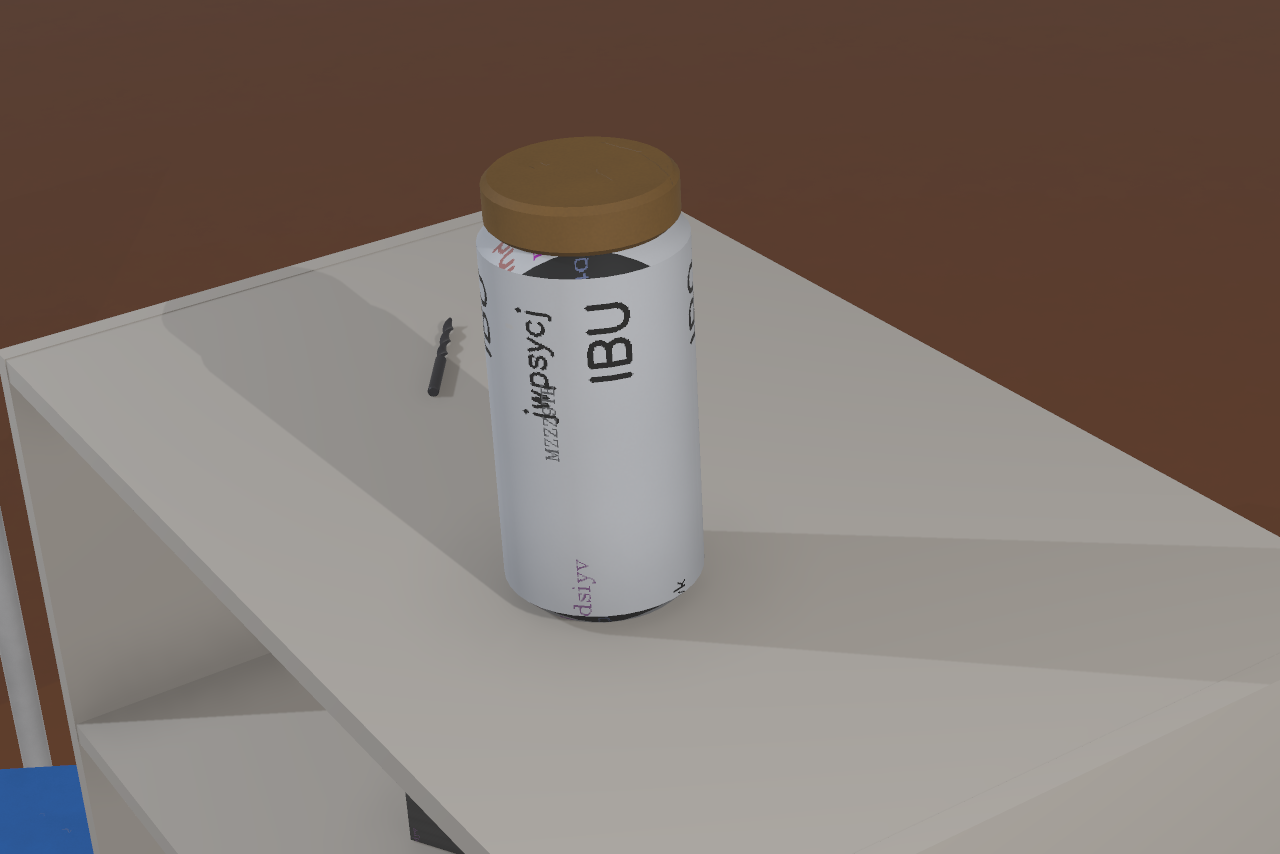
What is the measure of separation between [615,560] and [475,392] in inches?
6.86

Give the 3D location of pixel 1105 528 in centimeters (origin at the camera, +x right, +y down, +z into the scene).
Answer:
(14.9, 3.3, 76.2)

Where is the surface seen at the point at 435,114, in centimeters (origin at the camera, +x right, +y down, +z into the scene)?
(-36.8, -56.2, 427.9)

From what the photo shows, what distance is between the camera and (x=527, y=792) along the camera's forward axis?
653mm

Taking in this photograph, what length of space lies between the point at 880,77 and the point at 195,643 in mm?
3466

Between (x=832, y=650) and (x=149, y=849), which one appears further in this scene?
(x=149, y=849)

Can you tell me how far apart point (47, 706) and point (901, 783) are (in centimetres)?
216.0

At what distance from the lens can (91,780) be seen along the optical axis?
1.005 m

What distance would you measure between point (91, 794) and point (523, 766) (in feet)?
1.320

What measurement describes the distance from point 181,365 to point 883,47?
12.147 feet

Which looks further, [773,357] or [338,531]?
[773,357]

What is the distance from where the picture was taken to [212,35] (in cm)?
473.4

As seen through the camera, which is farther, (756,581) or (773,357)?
(773,357)

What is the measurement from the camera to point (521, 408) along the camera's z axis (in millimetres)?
694

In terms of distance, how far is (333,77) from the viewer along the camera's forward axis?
4.480 m

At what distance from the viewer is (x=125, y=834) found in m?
1.026

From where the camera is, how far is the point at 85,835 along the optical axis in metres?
1.217

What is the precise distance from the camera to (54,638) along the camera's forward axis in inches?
38.42

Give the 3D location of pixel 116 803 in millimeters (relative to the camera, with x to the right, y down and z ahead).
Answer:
(-224, 161, 1017)

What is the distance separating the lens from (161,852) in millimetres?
1040

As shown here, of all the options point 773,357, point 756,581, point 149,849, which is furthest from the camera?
point 149,849

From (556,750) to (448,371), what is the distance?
0.246 metres

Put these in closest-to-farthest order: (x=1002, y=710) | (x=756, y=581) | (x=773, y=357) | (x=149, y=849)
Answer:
(x=1002, y=710) < (x=756, y=581) < (x=773, y=357) < (x=149, y=849)
